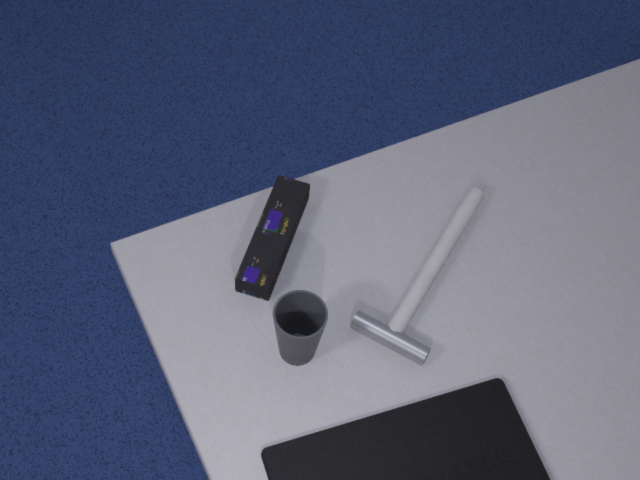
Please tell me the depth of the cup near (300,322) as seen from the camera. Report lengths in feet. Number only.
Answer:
4.1
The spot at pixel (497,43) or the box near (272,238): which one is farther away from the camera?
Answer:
spot at pixel (497,43)
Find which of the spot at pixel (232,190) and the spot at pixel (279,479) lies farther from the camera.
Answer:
spot at pixel (232,190)
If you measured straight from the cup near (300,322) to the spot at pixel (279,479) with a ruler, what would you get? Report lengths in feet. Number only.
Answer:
0.7
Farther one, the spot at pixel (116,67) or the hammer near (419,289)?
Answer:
spot at pixel (116,67)
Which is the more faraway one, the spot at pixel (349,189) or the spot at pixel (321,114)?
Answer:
spot at pixel (321,114)
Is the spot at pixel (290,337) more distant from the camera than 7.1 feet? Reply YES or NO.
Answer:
NO.
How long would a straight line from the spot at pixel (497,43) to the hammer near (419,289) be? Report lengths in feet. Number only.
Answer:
5.8
